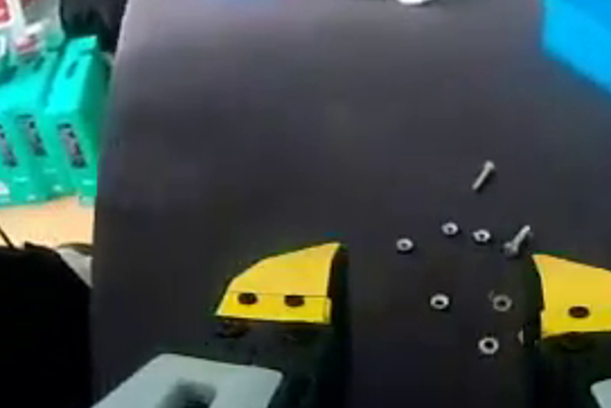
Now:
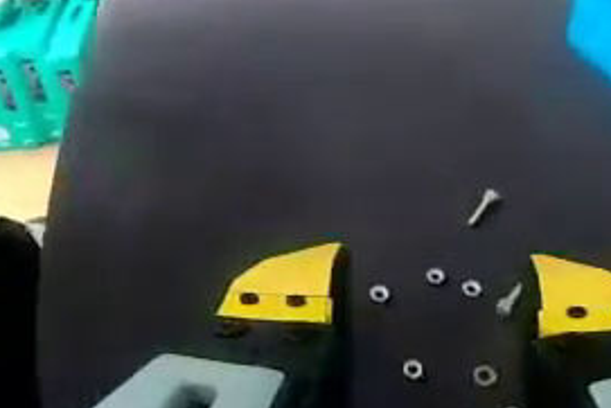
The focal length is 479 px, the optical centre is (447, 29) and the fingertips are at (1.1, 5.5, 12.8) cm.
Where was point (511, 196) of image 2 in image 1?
[503, 176]
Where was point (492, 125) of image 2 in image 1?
[482, 118]
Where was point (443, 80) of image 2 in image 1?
[435, 86]
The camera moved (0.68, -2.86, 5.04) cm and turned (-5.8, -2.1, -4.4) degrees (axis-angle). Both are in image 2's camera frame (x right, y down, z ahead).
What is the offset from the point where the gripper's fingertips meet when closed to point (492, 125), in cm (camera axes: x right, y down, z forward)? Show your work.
In image 1: (482, 118)
Lens distortion: small
Corrected for the turn = (482, 118) rotated by (5.8, 2.1, 4.4) degrees = (494, 72)
Shift in y = 72 − 125 = -53 px
Pixels from centre = 72 − 29 = 43 px
Depth = (focal length × move down − pixels from centre × move ahead) / shift = (479 × (-2.86) − 43 × 5.04) / (-53) = (-1369.94 − 216.72) / (-53) = -1586.66 / (-53) = 29.9 cm
Right of the camera = (x − centre x) × depth / focal length = (492 − 447) × 29.9 / 479 = 2.8 cm
Down from the camera = (y − centre y) × depth / focal length = (125 − 29) × 29.9 / 479 = 6.0 cm
Offset = (right, down, depth) − fingertips = (2.8, 6.0, 29.9) − (1.1, 5.5, 12.8) = (1.7, 0.5, 17.1) cm
Between the fingers? no
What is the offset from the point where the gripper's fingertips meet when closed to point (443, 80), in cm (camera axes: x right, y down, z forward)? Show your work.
In image 1: (435, 86)
Lens distortion: small
Corrected for the turn = (435, 86) rotated by (5.8, 2.1, 4.4) degrees = (450, 37)
Shift in y = 37 − 80 = -43 px
Pixels from centre = 37 − 29 = 8 px
Depth = (focal length × move down − pixels from centre × move ahead) / shift = (479 × (-2.86) − 8 × 5.04) / (-43) = (-1369.94 − 40.32) / (-43) = -1410.26 / (-43) = 32.8 cm
Right of the camera = (x − centre x) × depth / focal length = (443 − 447) × 32.8 / 479 = -0.3 cm
Down from the camera = (y − centre y) × depth / focal length = (80 − 29) × 32.8 / 479 = 3.5 cm
Offset = (right, down, depth) − fingertips = (-0.3, 3.5, 32.8) − (1.1, 5.5, 12.8) = (-1.4, -2.0, 20.0) cm
Between the fingers? no
